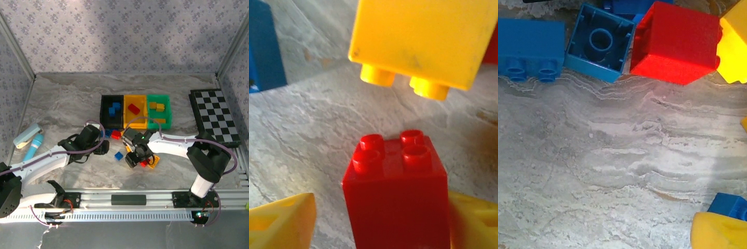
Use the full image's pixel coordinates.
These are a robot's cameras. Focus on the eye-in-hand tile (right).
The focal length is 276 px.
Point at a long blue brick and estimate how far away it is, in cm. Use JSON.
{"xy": [514, 47], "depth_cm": 13.1}
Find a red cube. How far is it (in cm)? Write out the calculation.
Pixel: (675, 41)
Endpoints: (669, 82), (685, 7)
Span in the image = sqrt((685 - 669)**2 + (82 - 7)**2) = 77 px
Physical span ~ 4.3 cm
Depth = focal length * physical span / span in the image = 276 * 4.3 / 77 = 15.4 cm
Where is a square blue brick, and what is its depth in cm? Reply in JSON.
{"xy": [600, 41], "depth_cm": 15.4}
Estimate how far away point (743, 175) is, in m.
0.18
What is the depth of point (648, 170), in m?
0.17
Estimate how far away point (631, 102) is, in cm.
17.0
